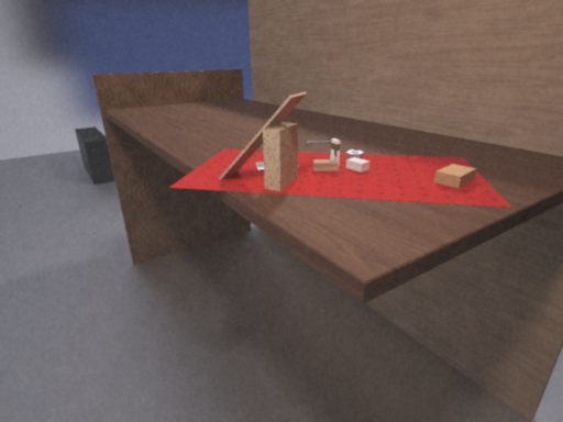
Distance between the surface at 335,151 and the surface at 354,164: 0.047 m
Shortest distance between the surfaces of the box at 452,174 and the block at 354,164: 0.129 m
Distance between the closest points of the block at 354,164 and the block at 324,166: 0.020 m
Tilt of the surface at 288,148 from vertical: 0 deg
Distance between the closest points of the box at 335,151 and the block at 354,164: 0.015 m
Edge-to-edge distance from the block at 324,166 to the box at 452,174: 0.177 m
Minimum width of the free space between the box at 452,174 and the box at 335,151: 0.187 m
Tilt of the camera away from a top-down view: 66 deg
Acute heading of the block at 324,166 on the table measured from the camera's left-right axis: 2 deg
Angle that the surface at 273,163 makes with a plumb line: 0 deg
